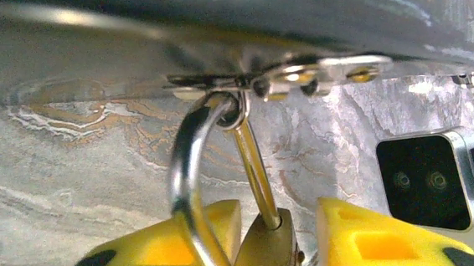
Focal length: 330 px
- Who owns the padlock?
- Can't tell from the photo.
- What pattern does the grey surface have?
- It has a marble-like pattern of streaks and veins.
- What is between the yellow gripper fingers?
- The padlock is between the yellow gripper fingers.
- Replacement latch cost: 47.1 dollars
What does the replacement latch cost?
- The replacement latch costs 47.1 dollars.
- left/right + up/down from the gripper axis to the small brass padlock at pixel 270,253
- left by 2 millimeters, down by 18 millimeters
